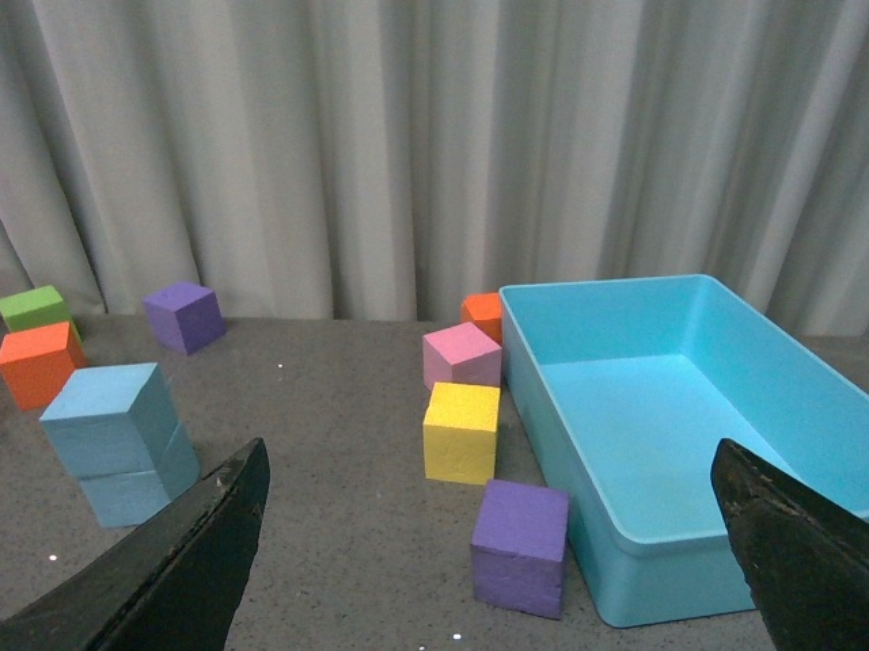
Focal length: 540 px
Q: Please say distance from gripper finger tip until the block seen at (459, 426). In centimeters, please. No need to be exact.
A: The block seen at (459, 426) is 33 cm away.
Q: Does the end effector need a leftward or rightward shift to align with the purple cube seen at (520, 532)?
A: The answer is right.
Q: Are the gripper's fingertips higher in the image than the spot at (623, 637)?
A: Yes.
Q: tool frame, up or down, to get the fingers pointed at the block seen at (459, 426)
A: The gripper should go down.
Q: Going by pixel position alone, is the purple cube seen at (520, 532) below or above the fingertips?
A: The purple cube seen at (520, 532) appears below the fingertips in the photo.
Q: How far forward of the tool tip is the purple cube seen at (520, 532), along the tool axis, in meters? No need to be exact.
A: Approx. 0.16 m.
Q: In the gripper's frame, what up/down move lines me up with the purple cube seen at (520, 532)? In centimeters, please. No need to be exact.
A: It's 22 cm down.
